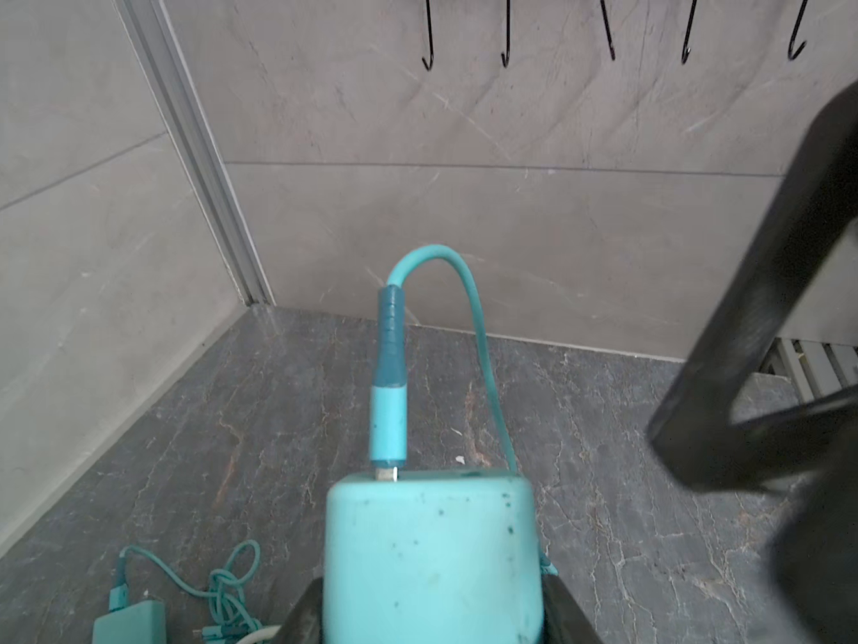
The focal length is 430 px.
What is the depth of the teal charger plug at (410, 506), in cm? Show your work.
Real span ≈ 4.0 cm
Edge pixels: (326, 509), (534, 503)
Span in the image = √((534 - 326)² + (509 - 503)²) = 208 px
Distance from the camera = focal length · real span / span in the image = 430 · 4.0 / 208 = 8.3 cm
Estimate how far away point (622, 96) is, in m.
0.408
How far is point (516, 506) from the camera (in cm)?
8.2
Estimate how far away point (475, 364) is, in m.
0.523
